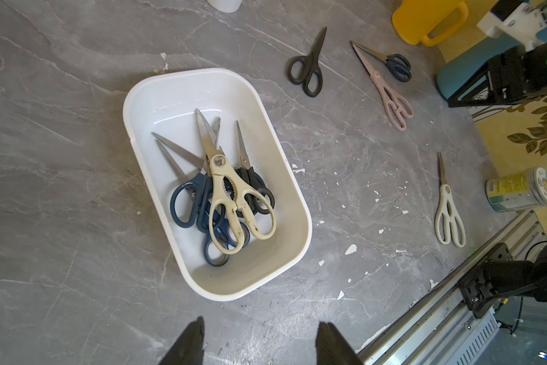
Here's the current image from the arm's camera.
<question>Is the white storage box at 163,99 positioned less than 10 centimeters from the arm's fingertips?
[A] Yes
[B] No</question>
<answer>B</answer>
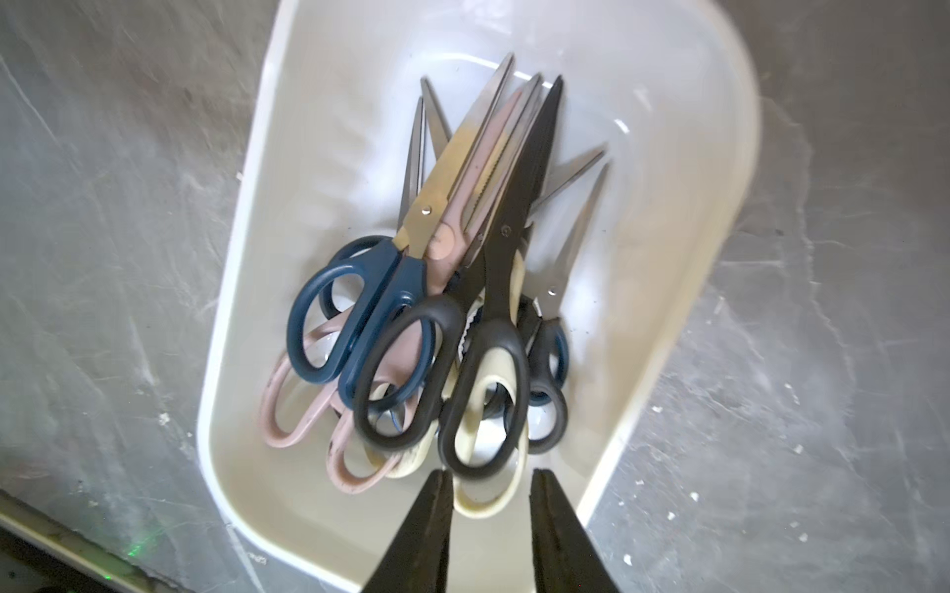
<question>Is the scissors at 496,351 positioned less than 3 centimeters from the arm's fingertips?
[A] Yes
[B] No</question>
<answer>B</answer>
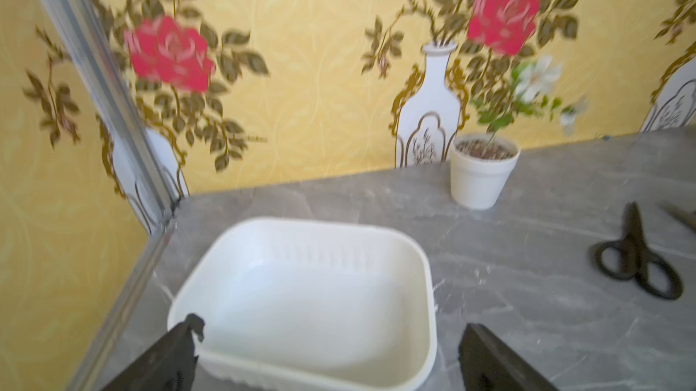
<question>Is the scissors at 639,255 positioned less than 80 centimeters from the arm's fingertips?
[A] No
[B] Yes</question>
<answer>B</answer>
